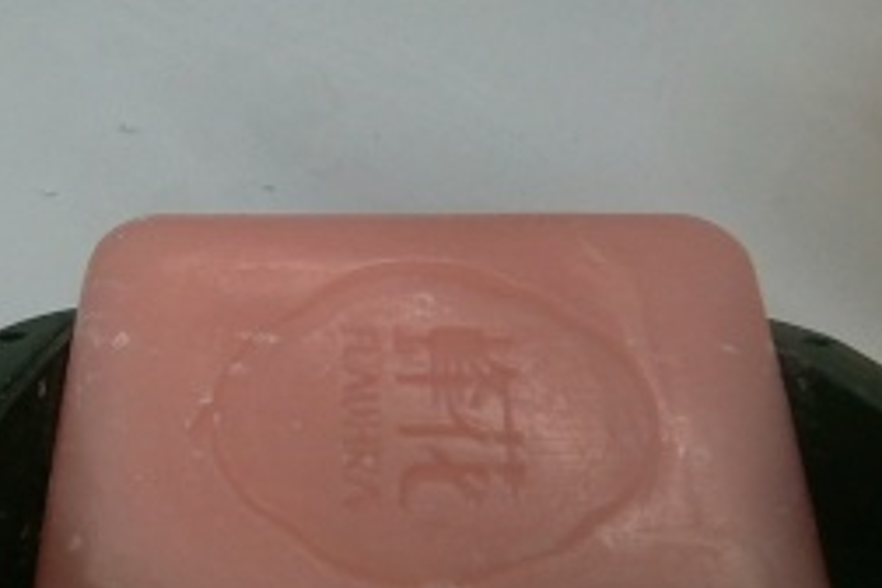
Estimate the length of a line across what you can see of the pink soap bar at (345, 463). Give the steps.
True span ≈ 7.3 cm
Endpoints: (57, 463), (796, 463)
Span in pixels = 796 - 57 = 739 px
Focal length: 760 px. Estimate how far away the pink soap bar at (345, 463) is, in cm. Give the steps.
Depth = focal length × true span / span in pixels = 760 × 7.3 / 739 = 7.5 cm
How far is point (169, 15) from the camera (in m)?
0.18
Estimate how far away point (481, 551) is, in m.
0.07
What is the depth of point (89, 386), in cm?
7.8
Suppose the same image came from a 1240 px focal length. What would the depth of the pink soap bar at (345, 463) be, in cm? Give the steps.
Depth = focal length × true span / span in pixels = 1240 × 7.3 / 739 = 12.2 cm
